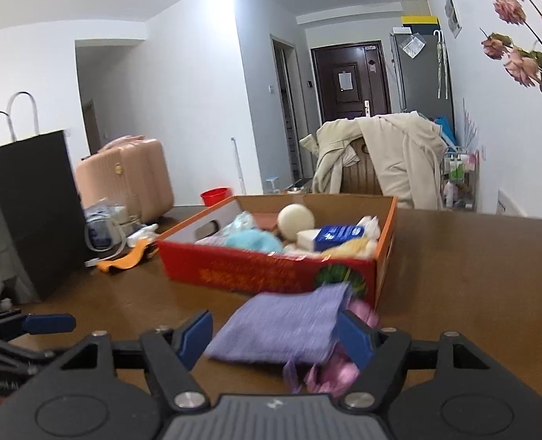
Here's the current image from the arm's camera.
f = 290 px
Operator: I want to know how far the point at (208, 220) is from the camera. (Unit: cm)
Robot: About 53.1 centimeters from the camera.
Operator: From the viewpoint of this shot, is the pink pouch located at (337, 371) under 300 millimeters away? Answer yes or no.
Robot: Yes.
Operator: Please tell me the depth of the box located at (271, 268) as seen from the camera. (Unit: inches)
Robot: It's 12.9 inches away.
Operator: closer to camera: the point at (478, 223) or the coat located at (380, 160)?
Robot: Going with the point at (478, 223).
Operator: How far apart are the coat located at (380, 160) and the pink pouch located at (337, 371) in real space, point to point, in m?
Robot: Just about 0.993 meters.
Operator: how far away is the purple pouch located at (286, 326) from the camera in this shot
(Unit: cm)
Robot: About 22.9 centimeters from the camera.
